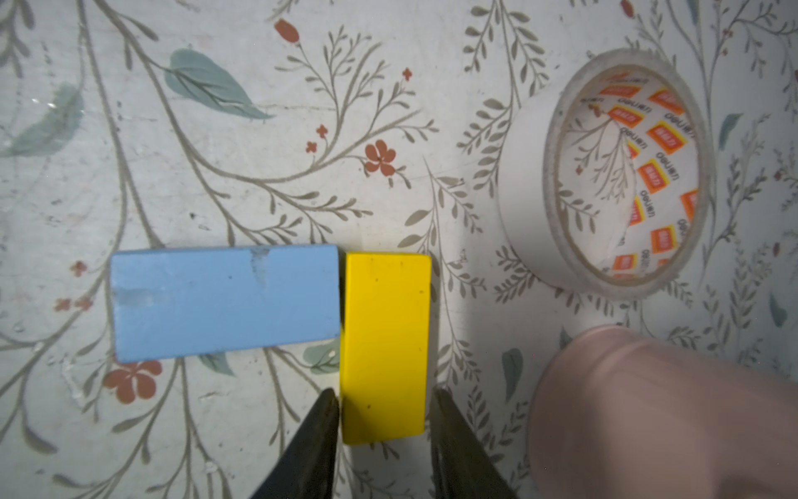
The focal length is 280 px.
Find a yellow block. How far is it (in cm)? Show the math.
Location: (387, 345)
Opposite edges: (380, 442), (389, 253)
Apparent size = √((389 - 380)² + (442 - 253)²) = 189 px
True size ≈ 6.1 cm
Depth = focal length × true size / apparent size = 280 × 6.1 / 189 = 9.0 cm
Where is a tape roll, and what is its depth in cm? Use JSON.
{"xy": [604, 172], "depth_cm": 13.9}
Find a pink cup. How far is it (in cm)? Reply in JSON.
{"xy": [648, 410], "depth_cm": 9.7}
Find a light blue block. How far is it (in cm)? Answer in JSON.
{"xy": [225, 301], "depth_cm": 8.2}
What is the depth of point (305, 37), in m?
0.099
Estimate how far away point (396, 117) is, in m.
0.109
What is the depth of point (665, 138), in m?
0.128
